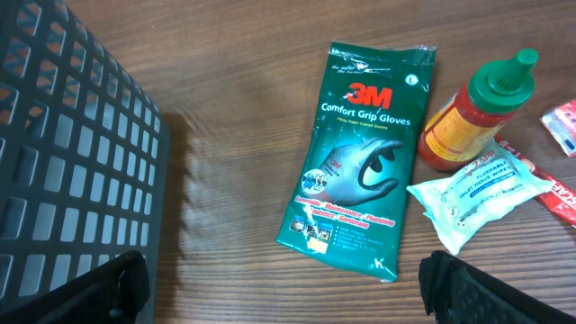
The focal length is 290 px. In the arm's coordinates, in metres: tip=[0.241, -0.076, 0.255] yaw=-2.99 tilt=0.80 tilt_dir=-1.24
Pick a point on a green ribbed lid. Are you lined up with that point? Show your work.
Green ribbed lid: pixel (500, 86)
Spot straight below the gripper: (327, 264)
Error right in the image ~ 0.137 m
Error up in the image ~ 0.125 m
Image right, in the arm's axes = (cos(yaw), sin(yaw)) = (cos(-2.99), sin(-2.99)) = (-0.989, -0.151)
Image up, in the arm's axes = (-sin(yaw), cos(yaw)) = (0.151, -0.989)
Move = error right * image right + error up * image up = 0.137 * (-0.989, -0.151) + 0.125 * (0.151, -0.989) = (-0.117, -0.144) m
Goal = tip + move = (0.241, -0.076) + (-0.117, -0.144) = (0.124, -0.220) m
Length of the move = sqrt((-0.117)**2 + (-0.144)**2) = 0.186 m
Lined up (within 0.02 m)? 0.186 >= 0.02, so no
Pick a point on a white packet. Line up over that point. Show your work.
White packet: pixel (466, 199)
Spot straight below the gripper: (327, 264)
Error right in the image ~ 0.148 m
Error up in the image ~ 0.065 m
Image right, in the arm's axes = (cos(yaw), sin(yaw)) = (cos(-2.99), sin(-2.99)) = (-0.989, -0.151)
Image up, in the arm's axes = (-sin(yaw), cos(yaw)) = (0.151, -0.989)
Move = error right * image right + error up * image up = 0.148 * (-0.989, -0.151) + 0.065 * (0.151, -0.989) = (-0.137, -0.087) m
Goal = tip + move = (0.241, -0.076) + (-0.137, -0.087) = (0.104, -0.163) m
Length of the move = sqrt((-0.137)**2 + (-0.087)**2) = 0.162 m
Lined up before the move (within 0.02 m)? 0.162 >= 0.02, so no
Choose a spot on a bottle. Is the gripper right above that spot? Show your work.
Bottle: pixel (461, 130)
Spot straight below the gripper: (327, 264)
Error right in the image ~ 0.127 m
Error up in the image ~ 0.115 m
Image right, in the arm's axes = (cos(yaw), sin(yaw)) = (cos(-2.99), sin(-2.99)) = (-0.989, -0.151)
Image up, in the arm's axes = (-sin(yaw), cos(yaw)) = (0.151, -0.989)
Move = error right * image right + error up * image up = 0.127 * (-0.989, -0.151) + 0.115 * (0.151, -0.989) = (-0.108, -0.133) m
Goal = tip + move = (0.241, -0.076) + (-0.108, -0.133) = (0.133, -0.209) m
Length of the move = sqrt((-0.108)**2 + (-0.133)**2) = 0.171 m
Lined up (within 0.02 m)? 0.171 >= 0.02, so no
